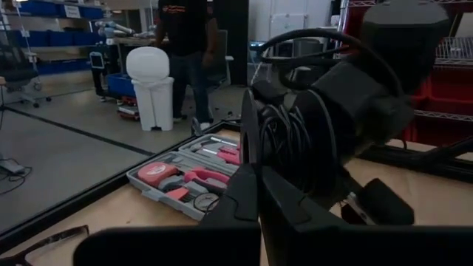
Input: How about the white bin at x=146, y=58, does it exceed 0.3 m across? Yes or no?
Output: Yes
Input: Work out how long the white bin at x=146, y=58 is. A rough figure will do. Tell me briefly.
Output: Best guess, 0.9 m.
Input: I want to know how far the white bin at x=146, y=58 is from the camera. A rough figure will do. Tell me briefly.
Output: Depth: 2.4 m.
